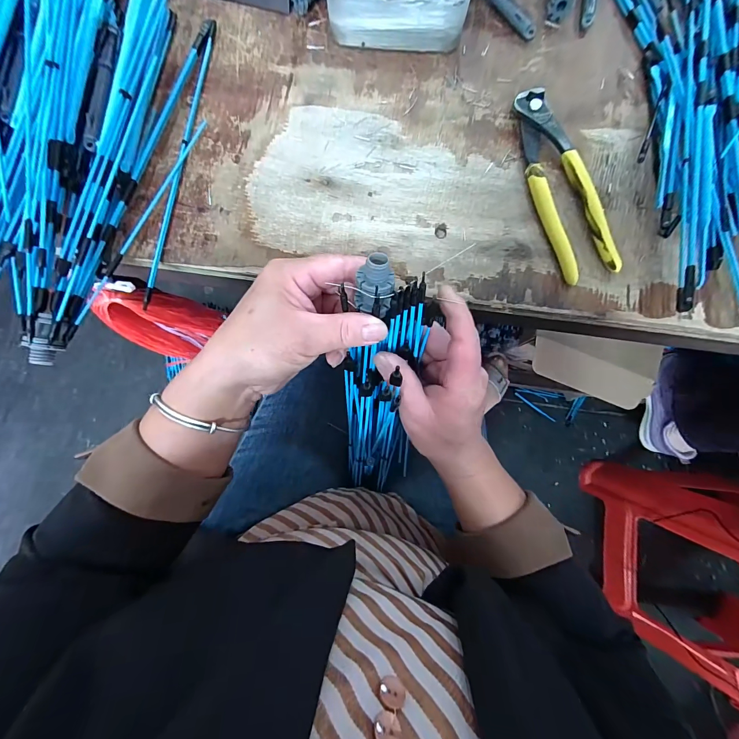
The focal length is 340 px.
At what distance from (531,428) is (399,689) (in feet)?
3.310

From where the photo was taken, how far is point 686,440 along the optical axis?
74.5 centimetres

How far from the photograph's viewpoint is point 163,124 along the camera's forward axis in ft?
0.951

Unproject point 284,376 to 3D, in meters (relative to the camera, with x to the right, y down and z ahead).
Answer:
(-0.051, 0.004, 0.203)

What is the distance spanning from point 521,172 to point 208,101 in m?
0.281

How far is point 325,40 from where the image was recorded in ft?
1.006

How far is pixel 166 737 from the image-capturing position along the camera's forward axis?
0.399ft

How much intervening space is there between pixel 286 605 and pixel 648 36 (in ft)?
1.741

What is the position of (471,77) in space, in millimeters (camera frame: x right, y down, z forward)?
(92, -262, 302)

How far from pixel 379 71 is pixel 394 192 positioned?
11.7 centimetres

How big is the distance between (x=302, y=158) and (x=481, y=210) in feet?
0.529

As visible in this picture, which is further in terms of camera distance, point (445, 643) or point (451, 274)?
point (451, 274)

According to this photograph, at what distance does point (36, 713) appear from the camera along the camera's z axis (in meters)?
0.122

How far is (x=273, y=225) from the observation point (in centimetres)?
28.3

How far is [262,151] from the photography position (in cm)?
29.1

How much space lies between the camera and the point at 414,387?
22.8 centimetres

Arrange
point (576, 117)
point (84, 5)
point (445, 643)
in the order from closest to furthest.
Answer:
point (445, 643), point (84, 5), point (576, 117)

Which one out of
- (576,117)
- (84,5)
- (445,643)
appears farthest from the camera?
(576,117)

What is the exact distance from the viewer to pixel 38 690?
0.129m

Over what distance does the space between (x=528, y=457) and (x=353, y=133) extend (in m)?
1.028

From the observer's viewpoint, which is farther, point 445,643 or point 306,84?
point 306,84

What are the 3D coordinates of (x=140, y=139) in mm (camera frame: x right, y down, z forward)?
(-189, -190, 277)

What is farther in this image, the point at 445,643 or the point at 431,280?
the point at 431,280
